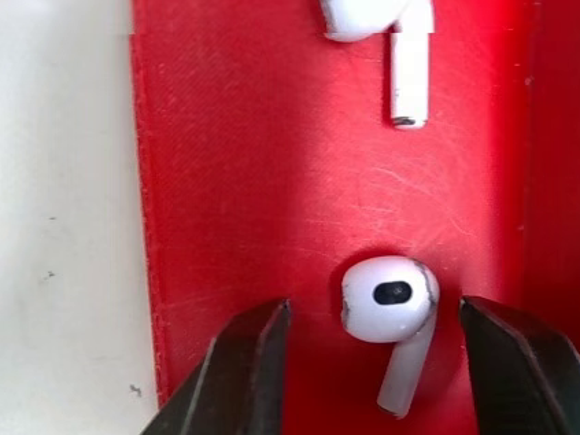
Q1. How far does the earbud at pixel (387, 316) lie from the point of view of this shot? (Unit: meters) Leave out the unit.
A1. 0.10

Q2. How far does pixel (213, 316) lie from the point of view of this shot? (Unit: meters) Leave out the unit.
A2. 0.10

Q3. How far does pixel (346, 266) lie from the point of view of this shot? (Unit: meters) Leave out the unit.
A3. 0.10

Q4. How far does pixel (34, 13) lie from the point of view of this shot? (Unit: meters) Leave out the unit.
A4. 0.10

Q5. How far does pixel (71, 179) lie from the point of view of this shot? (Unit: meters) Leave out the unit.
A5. 0.10

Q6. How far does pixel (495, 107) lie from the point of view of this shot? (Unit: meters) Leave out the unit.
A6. 0.10

